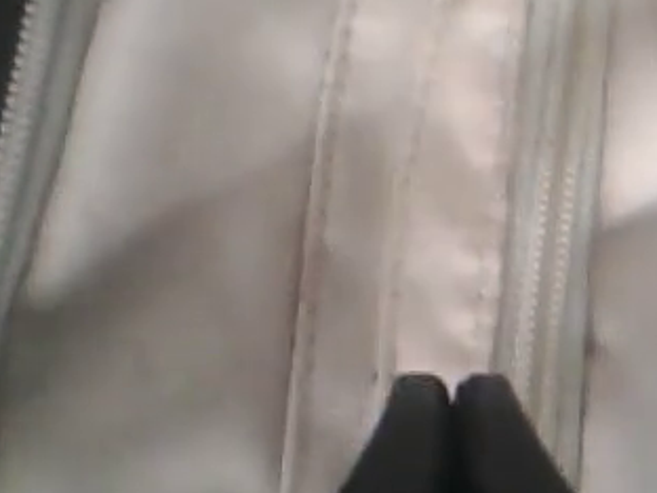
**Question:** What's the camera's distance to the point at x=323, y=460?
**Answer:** Approx. 181mm

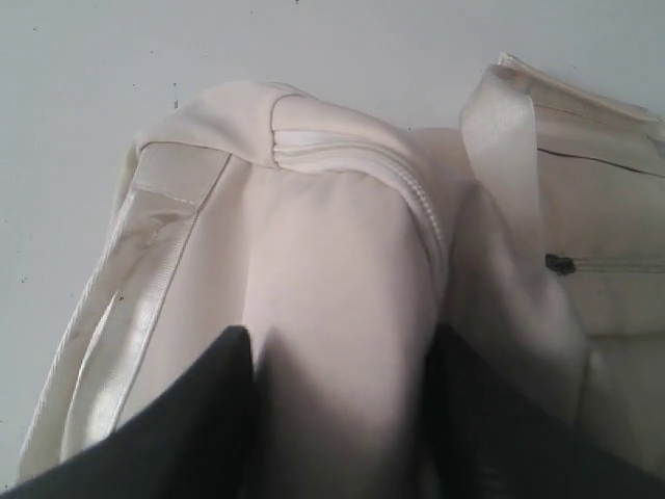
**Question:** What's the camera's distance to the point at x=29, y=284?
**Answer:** Approx. 275mm

